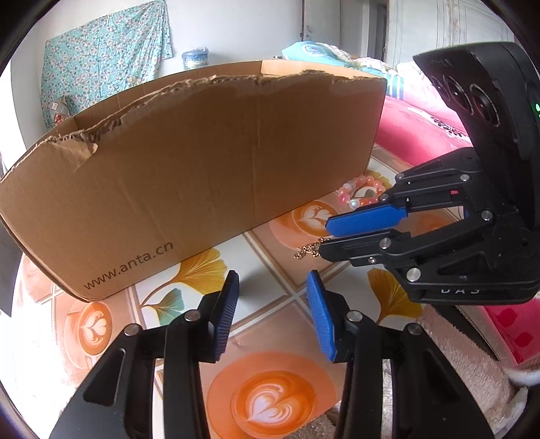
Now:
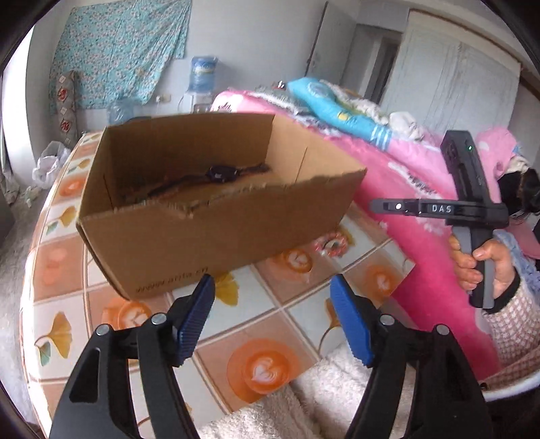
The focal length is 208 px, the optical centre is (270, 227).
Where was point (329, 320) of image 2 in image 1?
[378, 305]
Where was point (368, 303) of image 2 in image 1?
on the gripper
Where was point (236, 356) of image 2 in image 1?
[222, 382]
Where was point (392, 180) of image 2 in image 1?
[418, 120]
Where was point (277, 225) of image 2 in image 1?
[268, 157]
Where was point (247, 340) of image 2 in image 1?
[239, 354]
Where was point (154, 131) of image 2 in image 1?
[123, 106]
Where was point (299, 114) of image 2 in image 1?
hidden
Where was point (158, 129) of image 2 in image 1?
[127, 103]
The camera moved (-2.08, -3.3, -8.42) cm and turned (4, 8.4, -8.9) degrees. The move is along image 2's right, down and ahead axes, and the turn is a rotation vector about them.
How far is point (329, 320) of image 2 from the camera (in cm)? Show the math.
Same point in image 1: (378, 305)
Lens distortion: too large to triangulate
Depth by eye ≈ 20.4 cm
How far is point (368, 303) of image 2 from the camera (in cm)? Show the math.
Same point in image 1: it moves with the camera, so can't triangulate
Depth by eye ≈ 8.5 cm
